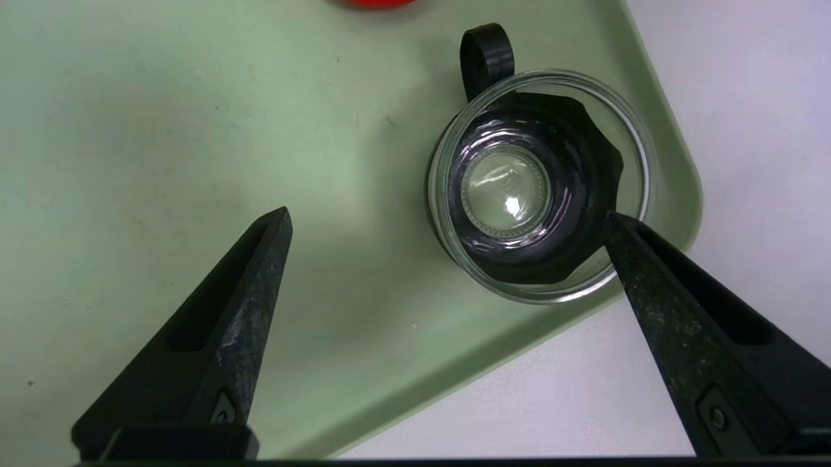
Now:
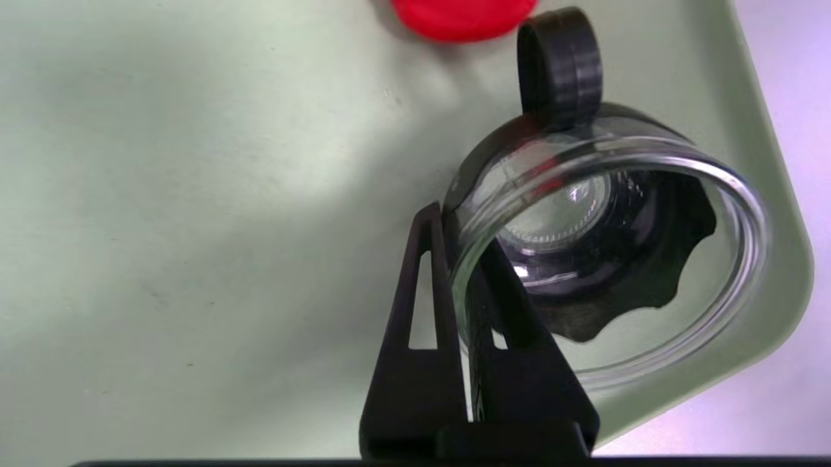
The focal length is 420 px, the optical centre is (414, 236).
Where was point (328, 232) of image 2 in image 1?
[282, 168]
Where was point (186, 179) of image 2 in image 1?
[164, 126]
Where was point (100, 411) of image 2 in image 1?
[94, 324]
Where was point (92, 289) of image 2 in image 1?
[86, 218]
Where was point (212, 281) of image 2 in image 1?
[186, 211]
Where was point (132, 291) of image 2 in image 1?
[119, 220]
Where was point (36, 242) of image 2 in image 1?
[40, 179]
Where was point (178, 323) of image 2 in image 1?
[158, 247]
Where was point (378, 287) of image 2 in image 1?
[327, 215]
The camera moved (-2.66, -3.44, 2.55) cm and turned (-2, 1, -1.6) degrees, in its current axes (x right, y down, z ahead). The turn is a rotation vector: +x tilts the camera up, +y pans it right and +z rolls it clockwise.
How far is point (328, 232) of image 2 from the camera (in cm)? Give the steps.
Match in image 1: (282, 168)
Lens distortion: small
Without the rotation = (282, 168) rotated by (2, -1, 1.6) degrees = (275, 149)
Parallax in y = 149 - 232 = -83 px
Pixels from centre = 149 - 236 = -87 px
Depth = (focal length * move down - pixels from centre * move ahead) / parallax = (420 * (-3.44) - (-87) * 2.55) / (-83) = (-1444.8 - (-221.85)) / (-83) = -1222.95 / (-83) = 14.7 cm
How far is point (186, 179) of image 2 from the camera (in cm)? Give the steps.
Match in image 1: (164, 126)
Lens distortion: small
Without the rotation = (164, 126) rotated by (2, -1, 1.6) degrees = (155, 102)
Parallax in y = 102 - 179 = -77 px
Pixels from centre = 102 - 236 = -134 px
Depth = (focal length * move down - pixels from centre * move ahead) / parallax = (420 * (-3.44) - (-134) * 2.55) / (-77) = (-1444.8 - (-341.7)) / (-77) = -1103.1 / (-77) = 14.3 cm
